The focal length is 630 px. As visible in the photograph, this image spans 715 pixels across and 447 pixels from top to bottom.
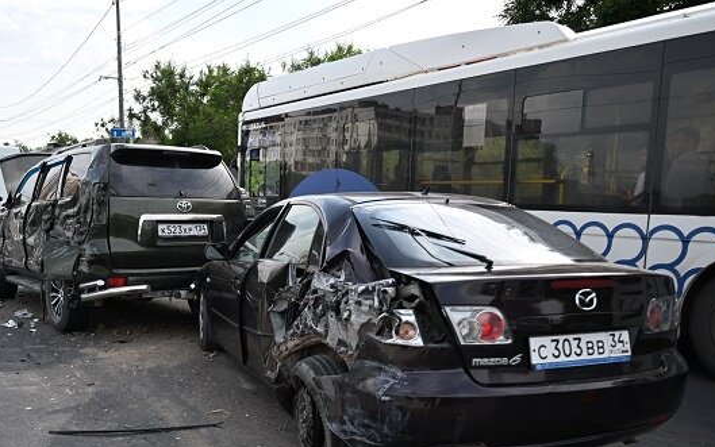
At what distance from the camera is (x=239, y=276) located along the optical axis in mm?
4752

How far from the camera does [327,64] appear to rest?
35.9ft

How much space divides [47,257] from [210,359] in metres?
2.55

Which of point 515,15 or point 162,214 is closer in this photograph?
point 162,214

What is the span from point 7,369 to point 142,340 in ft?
4.48

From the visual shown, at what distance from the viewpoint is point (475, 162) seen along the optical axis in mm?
7827

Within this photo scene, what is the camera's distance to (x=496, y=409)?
272cm

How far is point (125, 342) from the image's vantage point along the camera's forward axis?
6.30 m

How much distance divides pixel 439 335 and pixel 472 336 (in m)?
0.14

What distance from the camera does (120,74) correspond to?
2367cm

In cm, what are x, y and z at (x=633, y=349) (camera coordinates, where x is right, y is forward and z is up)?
(131, 309, -60)

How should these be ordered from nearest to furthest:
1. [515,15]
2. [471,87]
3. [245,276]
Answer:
1. [245,276]
2. [471,87]
3. [515,15]

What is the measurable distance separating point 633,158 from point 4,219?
7761mm

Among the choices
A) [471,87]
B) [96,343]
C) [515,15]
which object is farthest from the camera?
[515,15]

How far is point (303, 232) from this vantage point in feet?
13.6

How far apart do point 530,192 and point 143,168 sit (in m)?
4.20

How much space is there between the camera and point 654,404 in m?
3.08

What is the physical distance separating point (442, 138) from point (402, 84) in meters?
1.22

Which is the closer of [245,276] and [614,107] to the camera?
[245,276]

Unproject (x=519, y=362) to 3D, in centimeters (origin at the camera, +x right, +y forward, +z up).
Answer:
(71, 282, -62)

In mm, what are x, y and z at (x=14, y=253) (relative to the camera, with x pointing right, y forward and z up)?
(-4481, 8003, -385)

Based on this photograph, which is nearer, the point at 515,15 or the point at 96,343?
the point at 96,343

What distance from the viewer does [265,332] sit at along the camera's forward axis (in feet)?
13.5
